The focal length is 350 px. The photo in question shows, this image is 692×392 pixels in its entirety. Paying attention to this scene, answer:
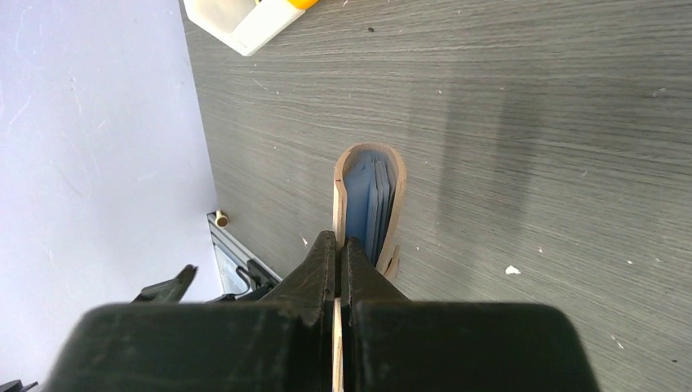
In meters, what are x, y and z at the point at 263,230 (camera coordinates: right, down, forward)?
(-0.135, 0.054, 0.566)

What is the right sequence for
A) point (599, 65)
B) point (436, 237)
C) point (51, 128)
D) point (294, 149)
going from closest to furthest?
point (599, 65)
point (436, 237)
point (294, 149)
point (51, 128)

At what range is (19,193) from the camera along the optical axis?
0.561 m

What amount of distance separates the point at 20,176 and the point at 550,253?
732 millimetres

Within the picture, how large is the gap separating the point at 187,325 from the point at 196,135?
29.76 inches

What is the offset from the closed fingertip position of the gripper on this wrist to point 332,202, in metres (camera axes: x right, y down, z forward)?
(-0.014, -0.011, 0.238)

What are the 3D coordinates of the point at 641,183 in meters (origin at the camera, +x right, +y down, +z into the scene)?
(0.143, -0.007, 0.170)

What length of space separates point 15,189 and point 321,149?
0.536 meters

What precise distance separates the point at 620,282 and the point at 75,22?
0.748m

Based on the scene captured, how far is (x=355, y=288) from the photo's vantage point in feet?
0.270

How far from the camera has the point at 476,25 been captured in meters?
0.210

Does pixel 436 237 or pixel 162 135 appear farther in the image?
pixel 162 135

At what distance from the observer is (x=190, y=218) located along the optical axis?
75.7 cm

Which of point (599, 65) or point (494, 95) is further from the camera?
point (494, 95)

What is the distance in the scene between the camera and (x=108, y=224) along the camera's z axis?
657 mm

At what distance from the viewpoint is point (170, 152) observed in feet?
2.270

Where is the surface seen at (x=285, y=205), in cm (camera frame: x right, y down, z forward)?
(-8.5, 1.1, 48.0)

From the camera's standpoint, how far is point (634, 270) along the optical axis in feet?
0.601

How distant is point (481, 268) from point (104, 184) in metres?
0.663

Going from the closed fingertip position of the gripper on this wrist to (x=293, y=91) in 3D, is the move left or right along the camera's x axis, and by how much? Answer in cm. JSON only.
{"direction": "left", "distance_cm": 5.6}

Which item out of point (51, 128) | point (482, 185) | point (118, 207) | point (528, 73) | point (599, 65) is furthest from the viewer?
point (118, 207)

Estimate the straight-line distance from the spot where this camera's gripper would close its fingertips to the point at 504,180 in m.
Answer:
0.131

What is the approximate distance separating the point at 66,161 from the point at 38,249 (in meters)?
0.160

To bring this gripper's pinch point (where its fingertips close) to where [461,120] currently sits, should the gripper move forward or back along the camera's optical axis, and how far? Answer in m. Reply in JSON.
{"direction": "forward", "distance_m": 0.087}

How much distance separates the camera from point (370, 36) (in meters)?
0.276

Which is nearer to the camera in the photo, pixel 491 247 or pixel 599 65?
pixel 599 65

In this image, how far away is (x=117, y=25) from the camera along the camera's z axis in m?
0.580
